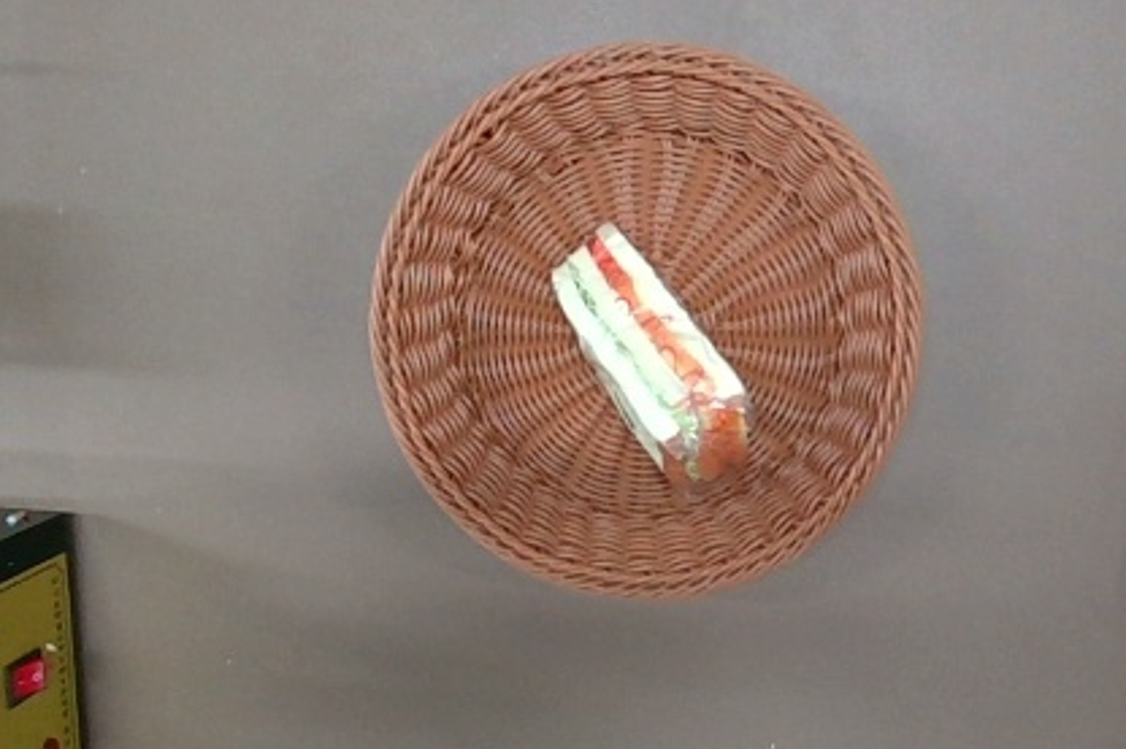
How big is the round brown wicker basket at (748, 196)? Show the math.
Actual size ≈ 29.0 cm
Opposite edges: (452, 514), (841, 126)
Apparent size = sqrt((841 - 452)^2 + (514 - 126)^2) = 549 px
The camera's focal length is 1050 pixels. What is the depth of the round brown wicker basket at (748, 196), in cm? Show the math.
Distance = focal length * actual size / apparent size = 1050 * 29.0 / 549 = 55.5 cm
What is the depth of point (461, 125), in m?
0.54
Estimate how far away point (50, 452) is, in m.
0.64
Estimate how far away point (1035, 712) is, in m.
0.65
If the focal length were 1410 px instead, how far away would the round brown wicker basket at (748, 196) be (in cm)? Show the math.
Distance = focal length * actual size / apparent size = 1410 * 29.0 / 549 = 74.5 cm
